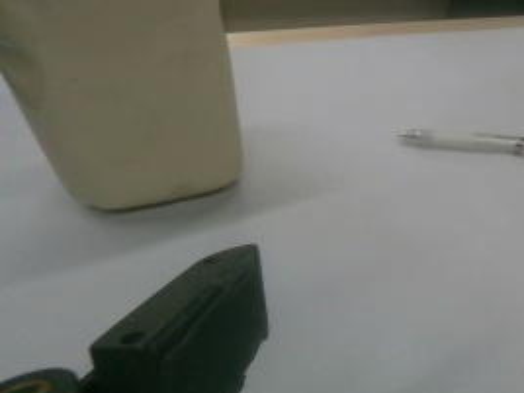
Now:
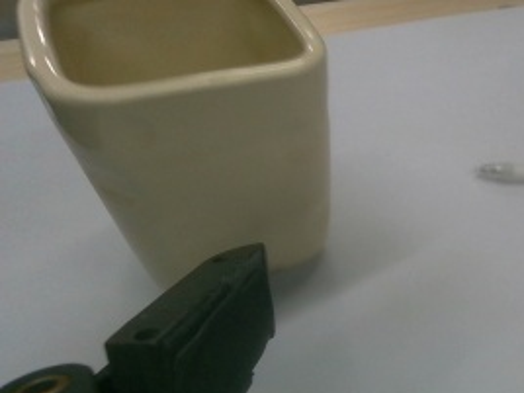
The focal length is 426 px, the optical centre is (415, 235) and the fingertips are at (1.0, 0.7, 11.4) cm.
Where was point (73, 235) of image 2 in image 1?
[3, 168]
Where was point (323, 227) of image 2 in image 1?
[236, 164]
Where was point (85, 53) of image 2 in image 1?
out of view
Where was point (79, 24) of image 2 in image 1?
out of view
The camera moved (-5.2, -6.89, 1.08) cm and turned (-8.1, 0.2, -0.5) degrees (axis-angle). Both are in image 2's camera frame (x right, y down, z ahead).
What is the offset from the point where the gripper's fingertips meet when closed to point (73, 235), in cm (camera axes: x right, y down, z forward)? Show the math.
Same point in image 1: (3, 168)
Lens distortion: small
Corrected for the turn = (3, 168) rotated by (8.1, -0.2, 0.5) degrees = (-13, 100)
Disparity in y = 100 - 235 = -135 px
Pixels from centre = 100 - 235 = -135 px
Depth = (focal length × move down - pixels from centre × move ahead) / disparity = (426 × (-6.89) - (-135) × 1.08) / (-135) = (-2935.14 - (-145.8)) / (-135) = -2789.34 / (-135) = 20.7 cm
Right of the camera ≈ -16.8 cm
Down from the camera ≈ 0.0 cm
Offset = (right, down, depth) - fingertips = (-16.8, 0.0, 20.7) - (1.0, 0.7, 11.4) = (-17.8, -0.7, 9.3) cm
Would closing now pinch that exact spot? no
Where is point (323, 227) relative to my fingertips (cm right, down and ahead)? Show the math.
Same point in image 1: (236, 164)
Lens distortion: small
Corrected for the turn = (236, 164) rotated by (8.1, -0.2, 0.5) degrees = (229, 98)
Disparity in y = 98 - 227 = -129 px
Pixels from centre = 98 - 235 = -137 px
Depth = (focal length × move down - pixels from centre × move ahead) / disparity = (426 × (-6.89) - (-137) × 1.08) / (-129) = (-2935.14 - (-147.96)) / (-129) = -2787.18 / (-129) = 21.6 cm
Right of the camera = (x - centre x) × depth / focal length = (323 - 415) × 21.6 / 426 = -4.7 cm
Down from the camera = (y - centre y) × depth / focal length = (227 - 235) × 21.6 / 426 = -0.4 cm
Offset = (right, down, depth) - fingertips = (-4.7, -0.4, 21.6) - (1.0, 0.7, 11.4) = (-5.7, -1.1, 10.2) cm
Would closing now pinch that exact spot? no
